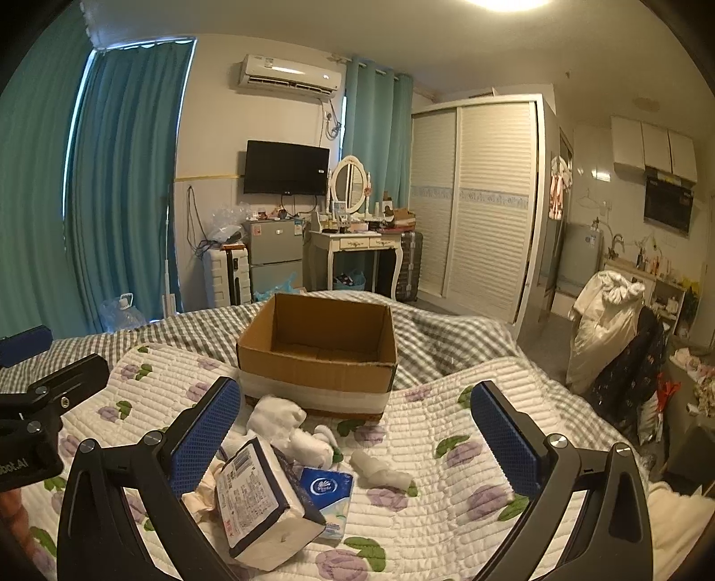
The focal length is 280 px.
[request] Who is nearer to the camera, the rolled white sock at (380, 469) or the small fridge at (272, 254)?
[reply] The rolled white sock
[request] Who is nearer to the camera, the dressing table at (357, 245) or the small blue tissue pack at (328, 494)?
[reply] The small blue tissue pack
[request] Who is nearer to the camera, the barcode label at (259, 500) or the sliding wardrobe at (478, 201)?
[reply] The barcode label
